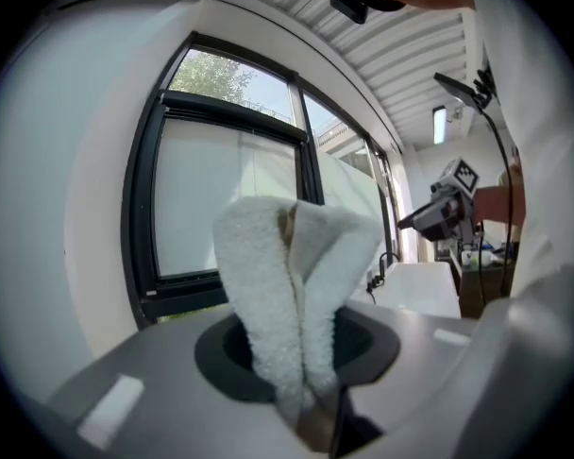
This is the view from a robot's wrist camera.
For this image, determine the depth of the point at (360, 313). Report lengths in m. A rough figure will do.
0.07 meters
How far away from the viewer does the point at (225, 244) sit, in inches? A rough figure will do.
3 inches
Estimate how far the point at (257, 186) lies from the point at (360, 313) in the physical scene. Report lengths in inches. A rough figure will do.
29 inches
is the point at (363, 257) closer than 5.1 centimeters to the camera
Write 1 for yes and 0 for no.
0
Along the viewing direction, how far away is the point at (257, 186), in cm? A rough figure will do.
73 centimeters
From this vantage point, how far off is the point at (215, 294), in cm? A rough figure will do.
46 centimeters
